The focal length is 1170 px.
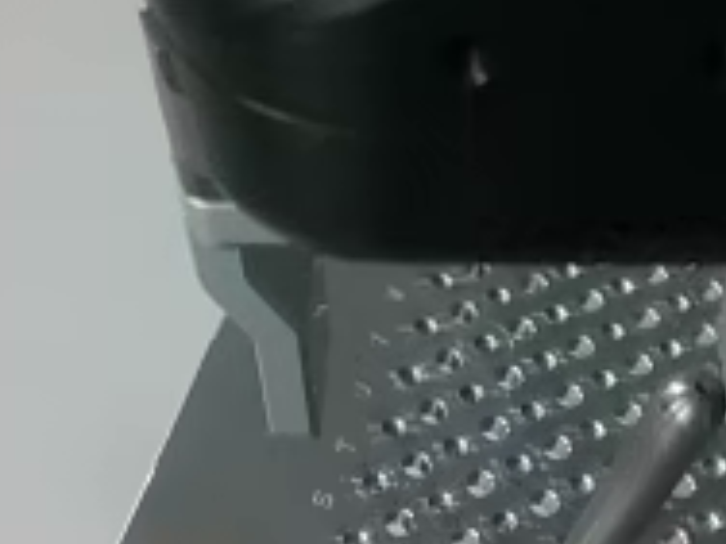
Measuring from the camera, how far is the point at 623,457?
0.20 meters

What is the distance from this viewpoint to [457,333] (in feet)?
1.24

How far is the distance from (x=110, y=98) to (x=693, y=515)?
254 millimetres

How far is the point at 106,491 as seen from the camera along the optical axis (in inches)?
13.30

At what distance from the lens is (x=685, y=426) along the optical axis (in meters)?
0.19

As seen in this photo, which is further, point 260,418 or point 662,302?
point 662,302

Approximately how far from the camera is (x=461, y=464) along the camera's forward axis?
350mm

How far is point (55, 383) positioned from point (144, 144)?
4.20 inches

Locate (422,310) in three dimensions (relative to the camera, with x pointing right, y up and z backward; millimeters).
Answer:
(20, -13, -383)

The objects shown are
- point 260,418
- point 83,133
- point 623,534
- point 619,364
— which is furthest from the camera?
point 83,133

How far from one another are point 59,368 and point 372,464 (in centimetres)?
9.9

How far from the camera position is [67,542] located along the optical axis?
327 millimetres

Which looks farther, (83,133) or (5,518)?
(83,133)

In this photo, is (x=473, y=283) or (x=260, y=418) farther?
(x=473, y=283)

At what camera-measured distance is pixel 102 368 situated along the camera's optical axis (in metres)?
0.36

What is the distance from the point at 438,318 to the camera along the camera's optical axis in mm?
382

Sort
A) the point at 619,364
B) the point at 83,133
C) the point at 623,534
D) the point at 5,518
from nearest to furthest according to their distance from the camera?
the point at 623,534
the point at 5,518
the point at 619,364
the point at 83,133

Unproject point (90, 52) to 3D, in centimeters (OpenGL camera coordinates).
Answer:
(-10.2, 8.2, -45.7)

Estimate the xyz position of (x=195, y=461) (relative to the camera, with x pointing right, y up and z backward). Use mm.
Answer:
(-49, -55, -341)

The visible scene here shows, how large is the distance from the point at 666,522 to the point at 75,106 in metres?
0.25

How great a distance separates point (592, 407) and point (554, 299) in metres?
0.04

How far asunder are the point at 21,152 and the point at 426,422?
0.568ft

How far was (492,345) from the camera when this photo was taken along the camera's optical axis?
379mm
